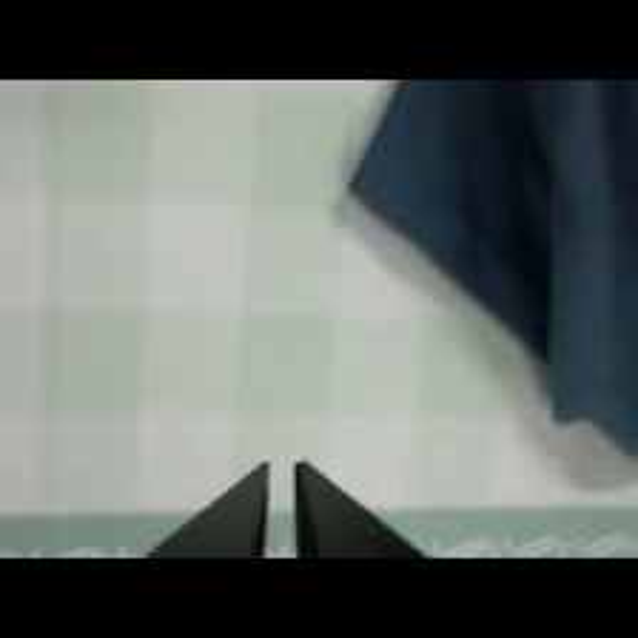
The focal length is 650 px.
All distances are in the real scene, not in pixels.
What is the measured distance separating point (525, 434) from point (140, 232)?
0.648 ft

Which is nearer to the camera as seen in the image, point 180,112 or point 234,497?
point 234,497

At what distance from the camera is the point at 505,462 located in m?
0.308

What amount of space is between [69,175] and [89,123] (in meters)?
0.021

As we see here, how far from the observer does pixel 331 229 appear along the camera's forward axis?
0.277 m

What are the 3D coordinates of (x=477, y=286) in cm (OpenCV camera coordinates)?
(8.8, -3.0, 28.8)

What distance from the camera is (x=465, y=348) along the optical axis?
29.6 cm

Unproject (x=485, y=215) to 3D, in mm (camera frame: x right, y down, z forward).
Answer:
(90, -60, 282)

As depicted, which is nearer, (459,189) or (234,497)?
(234,497)

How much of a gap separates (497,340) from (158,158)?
0.553ft

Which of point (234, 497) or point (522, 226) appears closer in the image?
point (234, 497)

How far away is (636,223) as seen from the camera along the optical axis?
0.278 metres

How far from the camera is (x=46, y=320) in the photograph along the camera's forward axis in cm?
26.8

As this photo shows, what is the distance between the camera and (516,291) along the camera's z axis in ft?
0.948

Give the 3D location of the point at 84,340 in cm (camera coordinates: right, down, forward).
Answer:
(-8.0, -0.6, 27.2)

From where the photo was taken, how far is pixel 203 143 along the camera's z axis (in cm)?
26.4

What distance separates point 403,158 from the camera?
274mm

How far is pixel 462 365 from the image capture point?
0.297m

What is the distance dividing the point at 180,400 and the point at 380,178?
0.127 metres

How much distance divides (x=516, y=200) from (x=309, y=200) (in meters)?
0.091

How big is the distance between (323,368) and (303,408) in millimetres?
20
